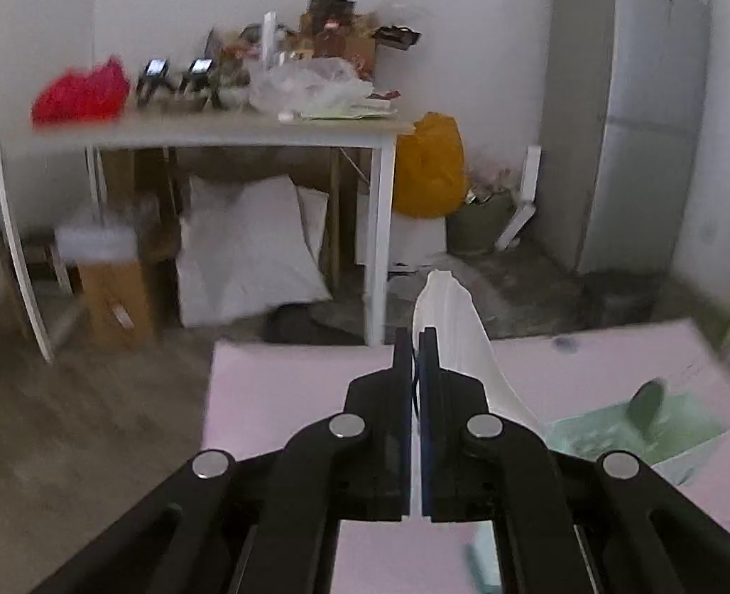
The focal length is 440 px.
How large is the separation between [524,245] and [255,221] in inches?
56.29

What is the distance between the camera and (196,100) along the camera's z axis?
42.92 inches

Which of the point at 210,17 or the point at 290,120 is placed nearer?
the point at 290,120

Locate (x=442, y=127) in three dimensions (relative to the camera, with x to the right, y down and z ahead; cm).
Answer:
(33.4, -74.5, 180.1)

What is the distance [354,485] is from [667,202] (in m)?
2.221

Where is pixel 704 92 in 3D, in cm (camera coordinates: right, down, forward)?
(161.3, -92.8, 143.9)

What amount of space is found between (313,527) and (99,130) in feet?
3.608

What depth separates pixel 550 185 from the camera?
1.991 m

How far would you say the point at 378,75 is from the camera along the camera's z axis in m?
1.917

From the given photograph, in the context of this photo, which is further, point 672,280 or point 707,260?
point 672,280

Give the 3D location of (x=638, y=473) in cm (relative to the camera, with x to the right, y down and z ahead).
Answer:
(4.7, 3.3, 6.2)

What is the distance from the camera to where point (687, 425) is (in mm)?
260

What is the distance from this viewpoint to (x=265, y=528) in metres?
0.059

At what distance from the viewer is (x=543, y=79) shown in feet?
6.363

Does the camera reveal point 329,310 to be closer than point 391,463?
No

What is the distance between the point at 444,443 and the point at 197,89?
4.567 ft

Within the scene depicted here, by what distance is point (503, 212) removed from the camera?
201.4cm

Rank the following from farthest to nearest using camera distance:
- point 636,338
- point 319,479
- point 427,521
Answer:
1. point 636,338
2. point 427,521
3. point 319,479

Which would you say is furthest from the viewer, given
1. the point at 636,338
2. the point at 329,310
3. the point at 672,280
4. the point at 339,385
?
the point at 672,280

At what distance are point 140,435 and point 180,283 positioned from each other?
54.0 cm

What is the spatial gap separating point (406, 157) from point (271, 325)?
2.752 feet

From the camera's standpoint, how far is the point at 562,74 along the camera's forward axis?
1.772 meters

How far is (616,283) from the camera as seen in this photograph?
56.39 inches
